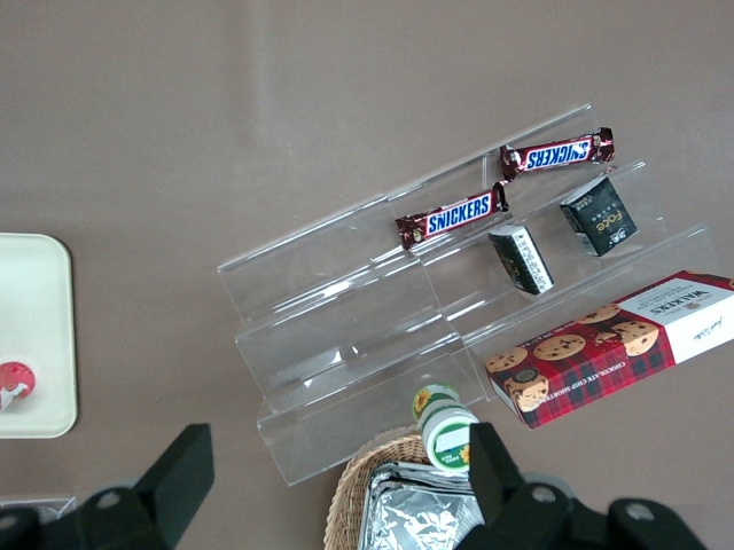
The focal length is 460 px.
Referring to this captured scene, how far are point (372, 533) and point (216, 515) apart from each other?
0.216m

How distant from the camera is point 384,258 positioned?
1.901 ft

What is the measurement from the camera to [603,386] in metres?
0.398

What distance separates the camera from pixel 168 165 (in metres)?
0.553

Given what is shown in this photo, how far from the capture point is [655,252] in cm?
54.9

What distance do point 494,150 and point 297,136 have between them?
24.6 centimetres

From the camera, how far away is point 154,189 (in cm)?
55.5

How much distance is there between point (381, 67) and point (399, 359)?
352 millimetres

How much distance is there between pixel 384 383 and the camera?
1.746 feet

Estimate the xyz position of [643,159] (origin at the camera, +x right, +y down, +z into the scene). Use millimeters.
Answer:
(347, -144, 589)

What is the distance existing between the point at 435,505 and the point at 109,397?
42.9 centimetres

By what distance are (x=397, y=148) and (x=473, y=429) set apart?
0.476 meters

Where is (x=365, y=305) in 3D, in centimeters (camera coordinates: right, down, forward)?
(-1.1, 4.3, 58.2)

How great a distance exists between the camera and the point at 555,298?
555mm

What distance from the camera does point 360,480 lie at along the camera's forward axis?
1.942 ft

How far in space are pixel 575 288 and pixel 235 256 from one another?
42.2 cm

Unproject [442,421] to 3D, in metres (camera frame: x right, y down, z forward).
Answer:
(0.052, 0.116, 0.351)

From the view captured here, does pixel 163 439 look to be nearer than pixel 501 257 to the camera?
No

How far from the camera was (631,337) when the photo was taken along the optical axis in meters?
0.397
